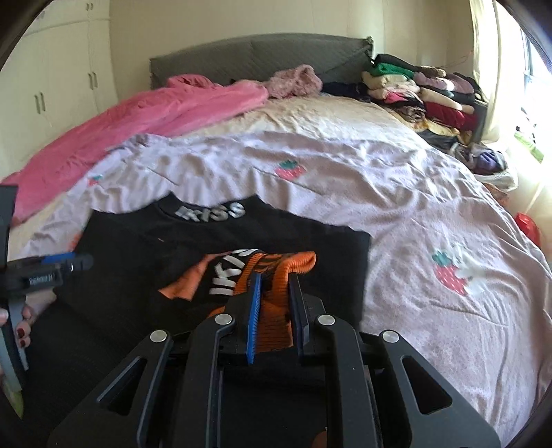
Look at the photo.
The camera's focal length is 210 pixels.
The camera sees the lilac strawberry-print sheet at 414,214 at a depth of 10.0 inches.
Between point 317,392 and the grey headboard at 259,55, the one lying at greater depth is the grey headboard at 259,55.
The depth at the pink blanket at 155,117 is 25.9 inches.
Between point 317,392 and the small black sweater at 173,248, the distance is 8.2 inches.
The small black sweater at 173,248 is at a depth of 8.9 inches.
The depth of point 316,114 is 32.6 inches.
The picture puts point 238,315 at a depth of 3.0 inches.
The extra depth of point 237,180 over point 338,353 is 11.5 inches.
